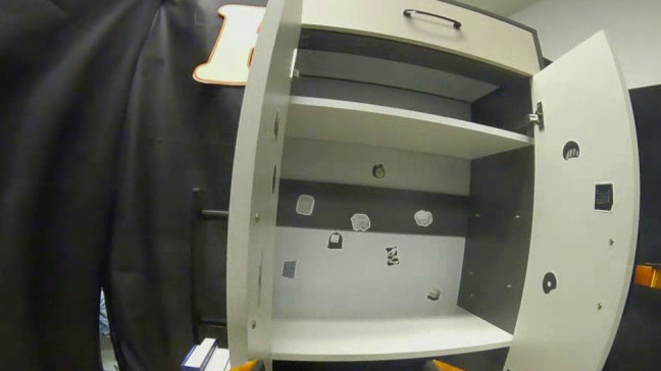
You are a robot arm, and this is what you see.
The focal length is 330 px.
<question>Compute the norm of the vector from pixel (523, 71) to the blue-and-white box at pixel (200, 360). In m, please.</question>
<answer>Around 0.883m, point to point.</answer>
<question>Compute the norm of the vector from pixel (238, 168) to pixel (374, 252). In m, please.</question>
<answer>Around 0.580m, point to point.</answer>
<question>Compute the norm of the vector from pixel (442, 295) to pixel (616, 206). In m, please.</question>
<answer>Around 0.523m, point to point.</answer>
<question>Compute the norm of the vector from pixel (323, 368) to pixel (95, 124). In m, please.</question>
<answer>Around 0.850m, point to point.</answer>
<question>The blue-and-white box at pixel (200, 360) closer than pixel (616, 206)? Return a boolean.</question>
<answer>False</answer>
